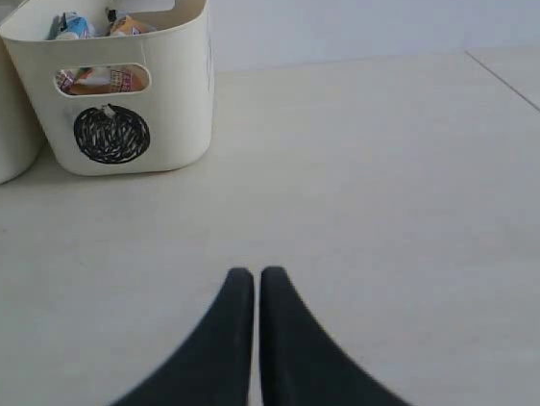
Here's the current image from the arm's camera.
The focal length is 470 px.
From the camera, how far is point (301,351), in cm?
8.1cm
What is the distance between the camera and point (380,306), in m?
0.332m
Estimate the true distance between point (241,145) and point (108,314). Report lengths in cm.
23.2cm
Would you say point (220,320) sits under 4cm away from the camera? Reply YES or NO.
NO
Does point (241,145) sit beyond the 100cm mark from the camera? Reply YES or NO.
NO
